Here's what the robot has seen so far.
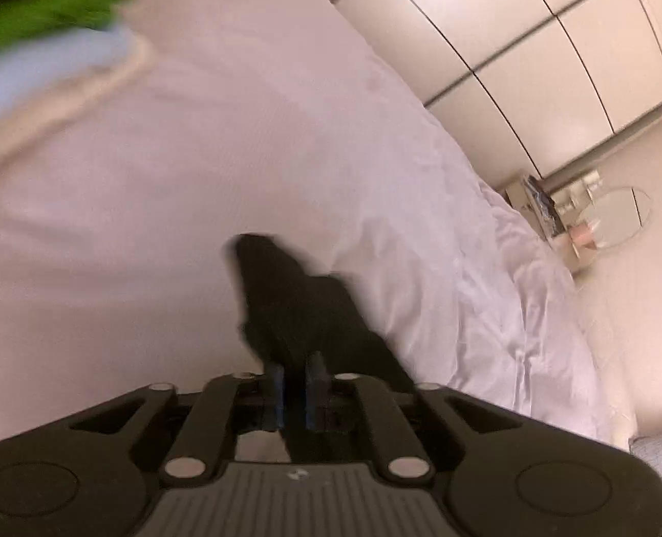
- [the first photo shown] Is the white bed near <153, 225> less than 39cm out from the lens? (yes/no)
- yes
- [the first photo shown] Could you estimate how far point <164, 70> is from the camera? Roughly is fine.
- 31cm
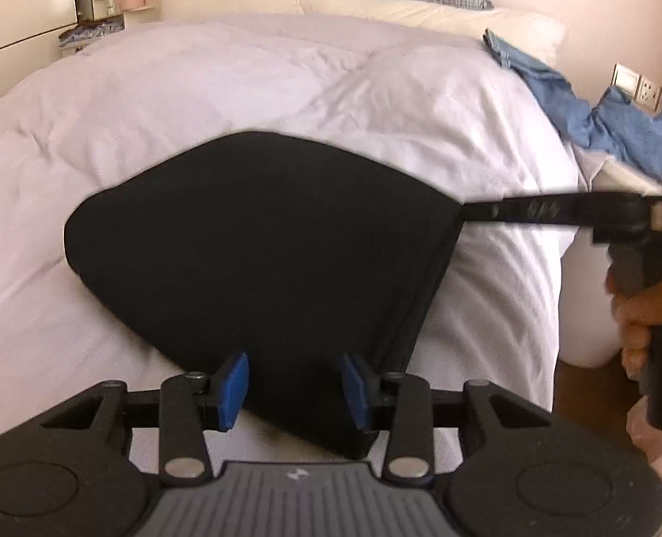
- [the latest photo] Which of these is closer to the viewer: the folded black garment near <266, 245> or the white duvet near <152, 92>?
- the folded black garment
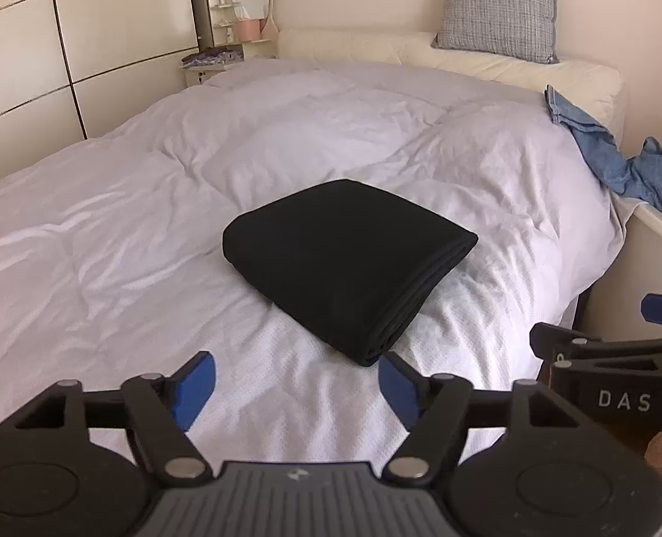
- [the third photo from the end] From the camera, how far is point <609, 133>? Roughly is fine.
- 164cm
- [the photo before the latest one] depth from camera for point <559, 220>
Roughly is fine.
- 16cm
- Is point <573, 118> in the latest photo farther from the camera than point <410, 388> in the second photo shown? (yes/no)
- yes
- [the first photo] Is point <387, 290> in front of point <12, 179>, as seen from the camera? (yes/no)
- no
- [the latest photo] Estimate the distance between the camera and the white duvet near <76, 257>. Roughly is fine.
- 56cm
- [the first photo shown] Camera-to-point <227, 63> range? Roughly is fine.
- 38cm
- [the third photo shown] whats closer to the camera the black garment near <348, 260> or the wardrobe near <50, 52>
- the black garment
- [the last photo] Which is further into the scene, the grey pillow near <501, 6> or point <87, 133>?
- point <87, 133>
